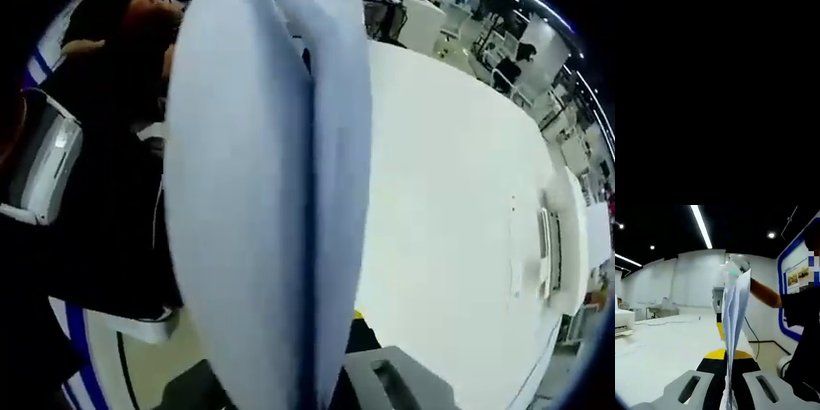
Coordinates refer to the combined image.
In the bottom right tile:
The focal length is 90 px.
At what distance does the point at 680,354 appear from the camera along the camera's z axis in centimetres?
34.5

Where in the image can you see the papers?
[734, 328]

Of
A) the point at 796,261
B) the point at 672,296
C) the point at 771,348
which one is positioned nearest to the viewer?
the point at 796,261

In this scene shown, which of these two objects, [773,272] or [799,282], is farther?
[773,272]

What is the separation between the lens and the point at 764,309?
209.8 centimetres

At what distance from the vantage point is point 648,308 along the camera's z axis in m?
2.315

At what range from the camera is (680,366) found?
0.256 metres

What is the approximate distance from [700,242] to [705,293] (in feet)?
5.449

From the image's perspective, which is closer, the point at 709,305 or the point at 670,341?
the point at 670,341

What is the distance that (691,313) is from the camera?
2496mm

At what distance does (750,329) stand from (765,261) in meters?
1.975

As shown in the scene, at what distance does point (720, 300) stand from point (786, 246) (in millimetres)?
2359

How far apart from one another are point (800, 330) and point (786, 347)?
1.886 ft

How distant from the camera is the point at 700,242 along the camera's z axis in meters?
2.277

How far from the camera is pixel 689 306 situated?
8.218 ft

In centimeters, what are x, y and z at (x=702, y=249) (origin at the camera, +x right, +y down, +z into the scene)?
(-53.2, -190.7, 251.8)

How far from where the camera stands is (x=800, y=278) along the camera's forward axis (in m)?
1.037

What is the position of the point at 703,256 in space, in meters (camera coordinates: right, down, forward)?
(-0.459, -1.622, 2.506)

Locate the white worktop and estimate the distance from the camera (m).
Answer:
(658, 354), 0.297 m
